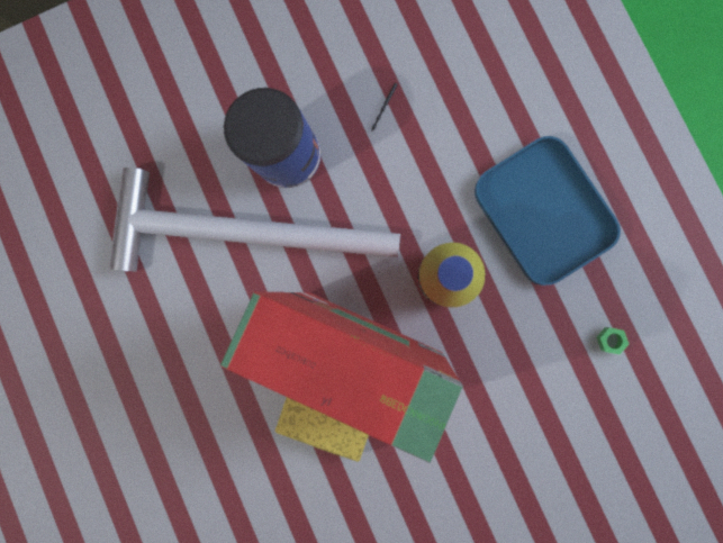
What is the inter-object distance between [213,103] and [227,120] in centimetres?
13.5

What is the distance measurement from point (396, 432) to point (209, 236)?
0.321 m

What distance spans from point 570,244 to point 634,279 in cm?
7.8

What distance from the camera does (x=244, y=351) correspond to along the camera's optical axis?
14.88 inches

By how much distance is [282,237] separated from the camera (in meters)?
0.574

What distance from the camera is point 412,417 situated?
14.43 inches

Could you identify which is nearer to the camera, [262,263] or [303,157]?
[303,157]

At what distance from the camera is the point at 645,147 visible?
0.570 meters

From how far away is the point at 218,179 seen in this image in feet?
1.995

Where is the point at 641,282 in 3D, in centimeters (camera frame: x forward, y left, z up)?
(56.5, -30.0, -1.2)

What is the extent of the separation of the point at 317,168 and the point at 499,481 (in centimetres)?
38.8

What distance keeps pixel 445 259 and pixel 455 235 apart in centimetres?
13.1

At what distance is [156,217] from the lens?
58.6cm

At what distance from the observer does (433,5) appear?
1.955 ft

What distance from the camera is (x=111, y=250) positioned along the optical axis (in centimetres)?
59.3

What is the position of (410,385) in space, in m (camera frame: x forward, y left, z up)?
(0.368, -0.034, -0.077)

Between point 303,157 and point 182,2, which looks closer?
point 303,157

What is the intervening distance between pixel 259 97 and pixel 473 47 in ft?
0.839

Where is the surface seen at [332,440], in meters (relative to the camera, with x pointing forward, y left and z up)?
(0.555, 0.029, -0.170)

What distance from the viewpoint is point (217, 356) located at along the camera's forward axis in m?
0.600
